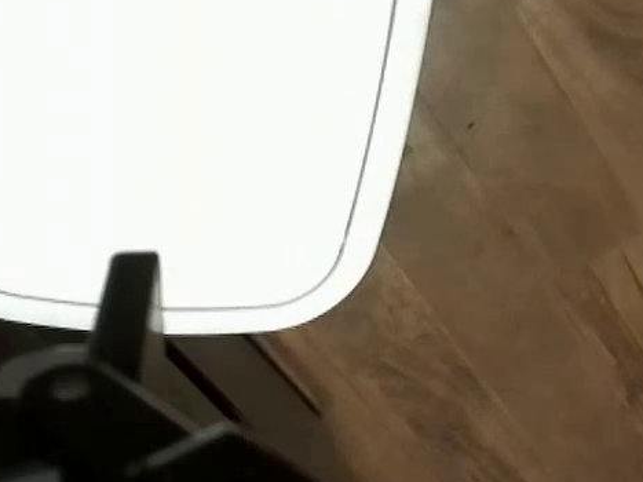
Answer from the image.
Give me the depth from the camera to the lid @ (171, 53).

586 mm.

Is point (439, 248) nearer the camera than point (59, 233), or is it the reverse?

Point (59, 233).

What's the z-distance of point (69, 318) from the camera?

671 mm.

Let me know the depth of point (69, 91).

588 mm.

